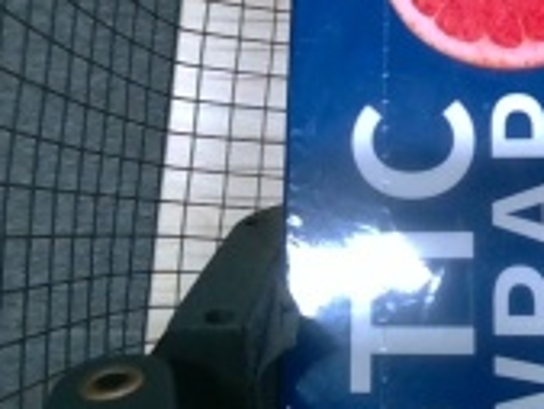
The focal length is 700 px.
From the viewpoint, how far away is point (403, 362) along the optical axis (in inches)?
3.10

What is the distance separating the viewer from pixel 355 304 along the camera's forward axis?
81 mm

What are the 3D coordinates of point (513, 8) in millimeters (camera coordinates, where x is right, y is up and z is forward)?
(29, 24, 81)

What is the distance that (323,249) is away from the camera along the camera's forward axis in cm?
8.3

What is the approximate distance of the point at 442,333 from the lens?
7.8 cm

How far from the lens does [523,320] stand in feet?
0.25

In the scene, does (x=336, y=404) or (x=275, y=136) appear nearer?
(x=336, y=404)

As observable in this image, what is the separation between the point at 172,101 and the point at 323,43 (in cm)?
23.8

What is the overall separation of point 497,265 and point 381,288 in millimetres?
14

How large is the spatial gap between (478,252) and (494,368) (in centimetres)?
1.3

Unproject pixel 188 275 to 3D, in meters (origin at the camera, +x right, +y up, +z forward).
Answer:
(-0.034, -0.030, 0.312)

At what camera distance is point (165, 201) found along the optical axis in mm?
314

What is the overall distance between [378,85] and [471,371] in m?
0.04

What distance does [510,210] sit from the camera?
0.08 meters

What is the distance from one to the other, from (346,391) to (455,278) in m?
0.02

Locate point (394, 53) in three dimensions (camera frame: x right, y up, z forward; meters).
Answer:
(0.015, 0.018, 0.083)

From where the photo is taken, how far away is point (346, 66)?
8.4 cm

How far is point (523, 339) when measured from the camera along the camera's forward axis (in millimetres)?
76

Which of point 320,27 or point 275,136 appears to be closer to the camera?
point 320,27

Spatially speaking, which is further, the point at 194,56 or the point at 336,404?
the point at 194,56
